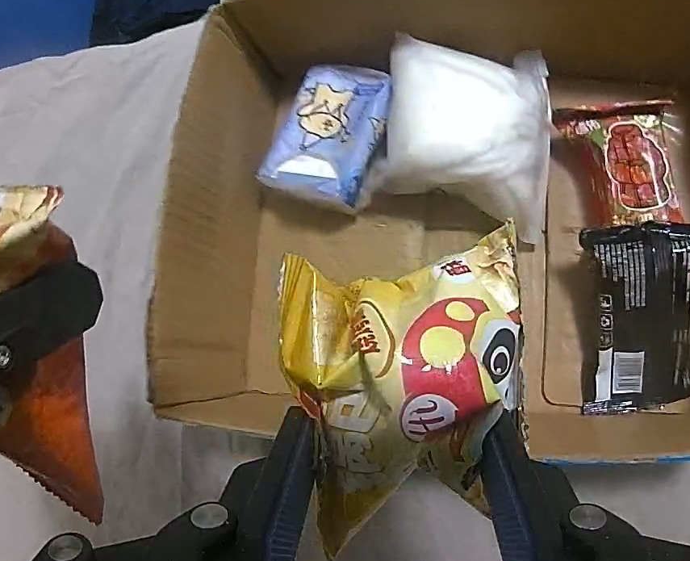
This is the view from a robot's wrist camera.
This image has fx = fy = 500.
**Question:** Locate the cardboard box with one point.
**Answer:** (191,198)

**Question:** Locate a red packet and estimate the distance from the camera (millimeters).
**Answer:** (635,166), 260 millimeters

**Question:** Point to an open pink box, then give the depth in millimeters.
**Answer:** I don't see the open pink box anywhere in the frame.

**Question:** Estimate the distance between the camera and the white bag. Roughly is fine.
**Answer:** It's roughly 268 millimeters from the lens.

